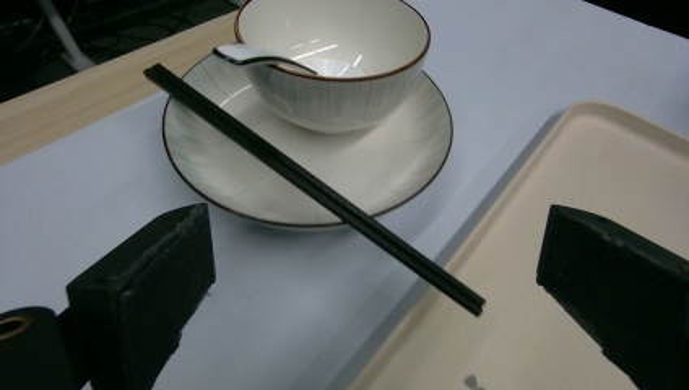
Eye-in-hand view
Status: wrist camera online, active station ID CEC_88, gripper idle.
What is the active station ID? The active station ID is CEC_88.
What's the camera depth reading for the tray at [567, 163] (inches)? The distance between the lens and the tray at [567, 163] is 9.9 inches.
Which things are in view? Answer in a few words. Bowl, spoon, plate, chopsticks, tray, gripper fingers, table
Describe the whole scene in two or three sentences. A white bowl with a brown rim holds a spoon and sits on a matching plate, with a pair of dark chopsticks lying across the plate's edge. A beige tray is on the right of the pale tabletop. Two dark gripper fingers reach in from the left and right sides.
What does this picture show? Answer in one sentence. It shows a gripper's view of a table set with a bowl, spoon, plate and dark chopsticks beside a beige tray.
